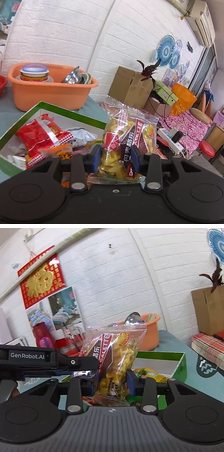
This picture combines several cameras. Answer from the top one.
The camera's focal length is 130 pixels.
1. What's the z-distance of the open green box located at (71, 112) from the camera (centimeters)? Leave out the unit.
32.9
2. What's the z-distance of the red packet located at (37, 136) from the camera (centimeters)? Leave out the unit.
18.7
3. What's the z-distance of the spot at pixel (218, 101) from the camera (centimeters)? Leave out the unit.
252.5
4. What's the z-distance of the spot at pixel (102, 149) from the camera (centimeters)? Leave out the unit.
13.1
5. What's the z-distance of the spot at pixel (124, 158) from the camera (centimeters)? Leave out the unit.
12.7
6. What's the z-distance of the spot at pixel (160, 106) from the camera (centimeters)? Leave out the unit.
89.1
